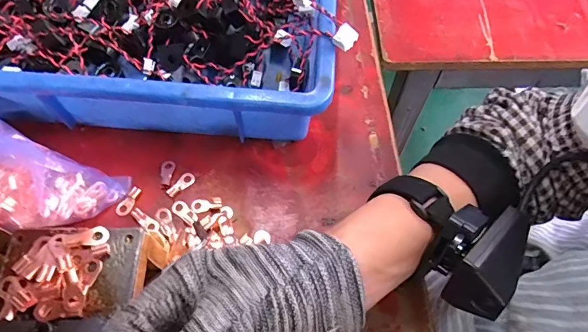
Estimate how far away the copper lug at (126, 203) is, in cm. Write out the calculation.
Edges: (141, 189), (118, 215)
Actual size ≈ 2.8 cm
Size in the image = √((141 − 118)² + (215 − 189)²) = 35 px
Focal length ≈ 410 px
Depth = focal length × actual size / size in the image = 410 × 2.8 / 35 = 32.8 cm
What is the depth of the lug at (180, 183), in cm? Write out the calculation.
Edges: (166, 193), (193, 175)
Actual size ≈ 2.7 cm
Size in the image = √((193 − 166)² + (193 − 175)²) = 32 px
Depth = focal length × actual size / size in the image = 410 × 2.7 / 32 = 34.6 cm
